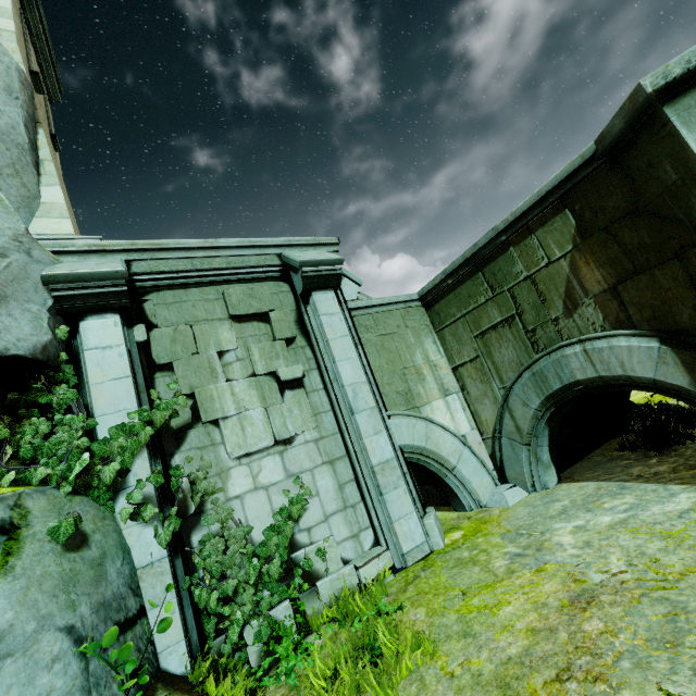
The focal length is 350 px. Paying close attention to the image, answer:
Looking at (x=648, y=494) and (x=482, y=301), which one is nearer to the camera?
(x=648, y=494)

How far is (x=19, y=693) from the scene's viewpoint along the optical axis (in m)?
2.62

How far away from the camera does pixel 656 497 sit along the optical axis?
4.84 m

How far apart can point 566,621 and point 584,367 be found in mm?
3680

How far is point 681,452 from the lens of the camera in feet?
19.9

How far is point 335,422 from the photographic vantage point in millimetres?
6121

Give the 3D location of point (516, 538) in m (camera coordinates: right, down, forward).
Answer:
(2.47, 2.80, 5.11)

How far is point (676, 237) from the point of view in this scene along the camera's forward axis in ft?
14.7

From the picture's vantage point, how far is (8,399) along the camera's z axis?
389 centimetres

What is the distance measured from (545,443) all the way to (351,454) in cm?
375

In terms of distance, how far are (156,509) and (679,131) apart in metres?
7.52

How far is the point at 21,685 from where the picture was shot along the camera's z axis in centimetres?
264

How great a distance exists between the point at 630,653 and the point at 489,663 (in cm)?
108

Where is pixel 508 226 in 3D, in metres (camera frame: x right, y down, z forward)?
(2.88, -2.17, 6.24)

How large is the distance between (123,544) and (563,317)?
23.0 ft

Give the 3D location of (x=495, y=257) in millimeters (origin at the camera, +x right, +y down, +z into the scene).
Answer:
(2827, -1742, 6676)

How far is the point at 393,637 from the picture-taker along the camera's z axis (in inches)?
152

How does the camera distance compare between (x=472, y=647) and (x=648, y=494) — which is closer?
(x=472, y=647)

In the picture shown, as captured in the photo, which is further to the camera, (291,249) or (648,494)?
(291,249)

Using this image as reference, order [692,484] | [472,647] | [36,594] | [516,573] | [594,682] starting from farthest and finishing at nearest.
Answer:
[692,484], [516,573], [472,647], [36,594], [594,682]

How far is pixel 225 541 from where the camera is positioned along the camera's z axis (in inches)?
186

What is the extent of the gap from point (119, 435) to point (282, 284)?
3696 millimetres

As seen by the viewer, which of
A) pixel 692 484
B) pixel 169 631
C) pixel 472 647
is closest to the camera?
pixel 472 647
